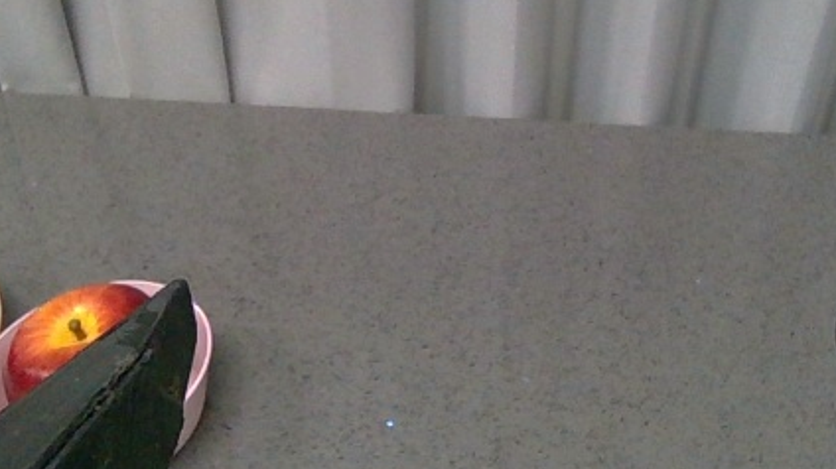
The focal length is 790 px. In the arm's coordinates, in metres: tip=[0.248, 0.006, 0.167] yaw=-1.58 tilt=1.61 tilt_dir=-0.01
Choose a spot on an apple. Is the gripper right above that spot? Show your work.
Apple: at (77, 316)
Spot straight below the gripper: below the image
Gap right in the image ≈ -0.196 m
Gap up in the image ≈ 0.229 m
Image right, in the arm's axes = (cos(yaw), sin(yaw)) = (cos(-1.58), sin(-1.58)) = (-0.009, -1.000)
Image up, in the arm's axes = (-sin(yaw), cos(yaw)) = (1.000, -0.009)
Move = gap right · image right + gap up · image up = -0.196 · (-0.009, -1.000) + 0.229 · (1.000, -0.009) = (0.231, 0.194) m
Target = tip + move = (0.248, 0.006) + (0.231, 0.194) = (0.479, 0.200) m
Length of the move = √(0.231² + 0.194²) = 0.302 m
Lined up (within 0.02 m)? 0.302 ≥ 0.02, so no
